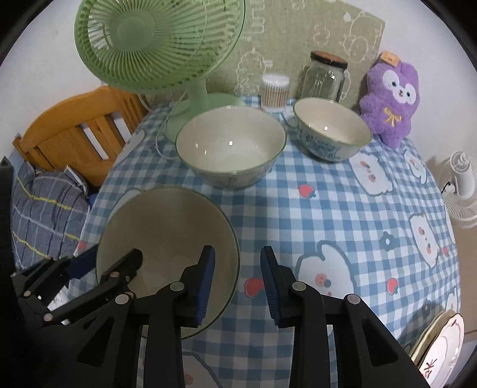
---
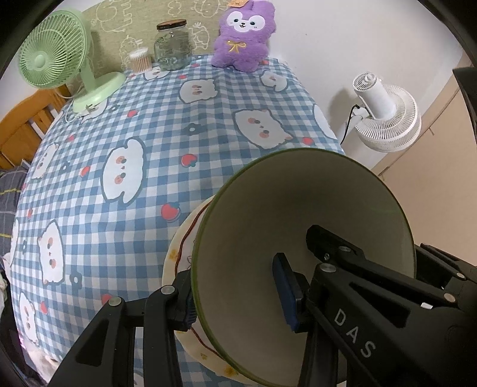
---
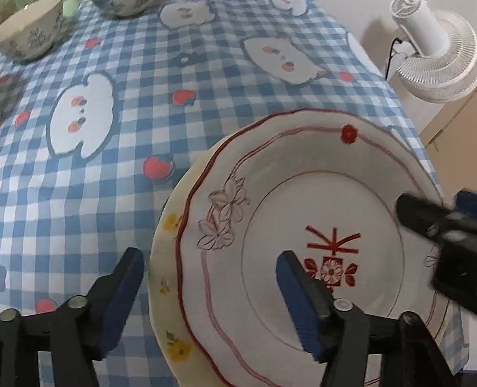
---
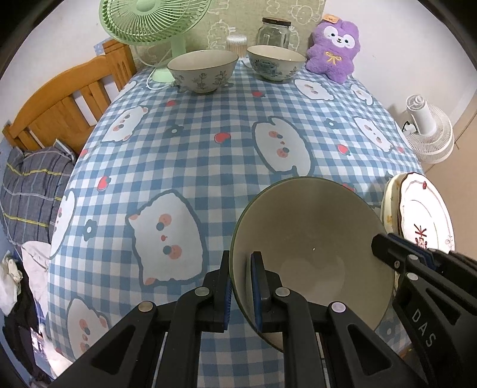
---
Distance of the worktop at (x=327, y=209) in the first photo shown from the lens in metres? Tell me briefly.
Around 0.224 meters.
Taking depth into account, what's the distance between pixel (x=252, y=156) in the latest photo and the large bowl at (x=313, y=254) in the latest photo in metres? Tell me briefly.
Roughly 0.142 meters in a straight line.
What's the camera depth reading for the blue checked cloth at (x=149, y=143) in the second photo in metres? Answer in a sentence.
It's 0.250 meters away.
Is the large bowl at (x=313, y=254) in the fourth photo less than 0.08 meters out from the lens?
No.
